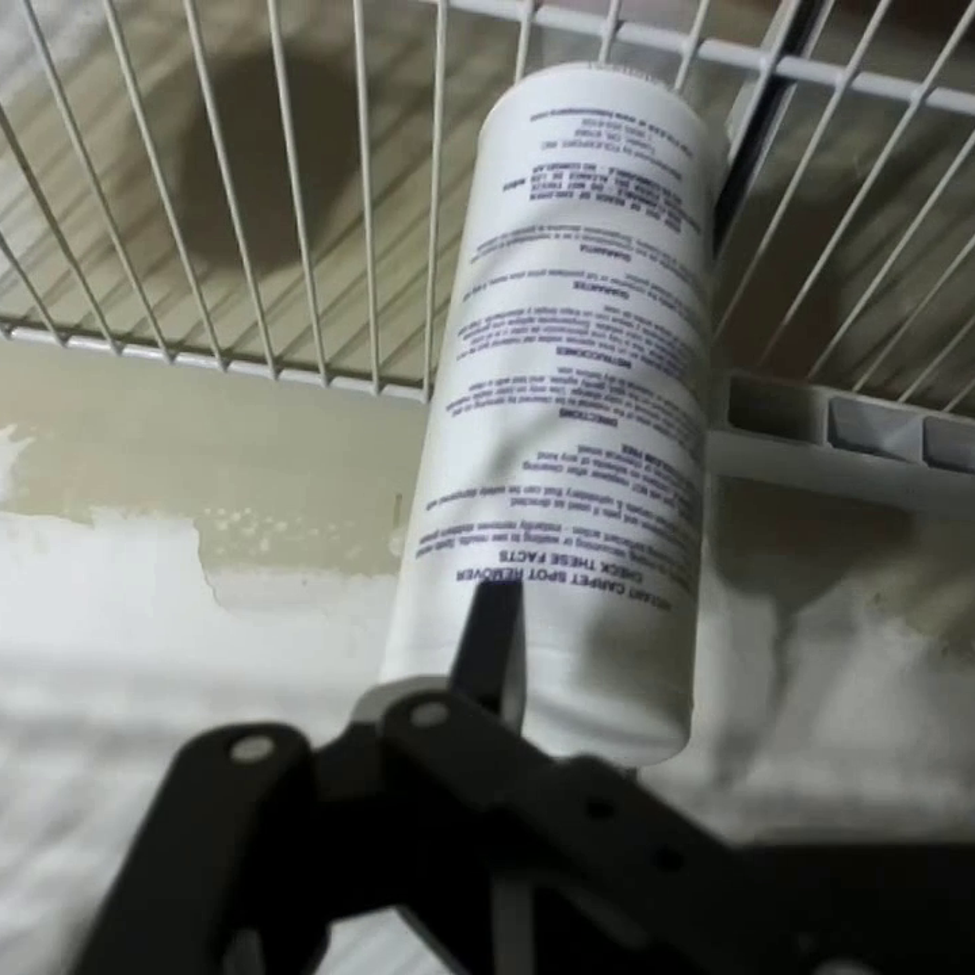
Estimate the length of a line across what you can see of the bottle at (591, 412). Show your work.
Physical span ≈ 7.6 cm
Endpoints: (436, 383), (704, 433)
Span in pixels = √((704 − 436)² + (433 − 383)²) = 273 px
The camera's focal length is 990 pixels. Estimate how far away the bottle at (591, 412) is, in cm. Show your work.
Distance = focal length × physical span ÷ span in pixels = 990 × 7.6 ÷ 273 = 27.6 cm
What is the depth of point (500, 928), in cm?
9.9
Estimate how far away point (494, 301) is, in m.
0.275
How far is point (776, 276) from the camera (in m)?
0.409
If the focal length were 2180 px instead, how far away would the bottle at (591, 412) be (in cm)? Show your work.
Distance = focal length × physical span ÷ span in pixels = 2180 × 7.6 ÷ 273 = 60.7 cm
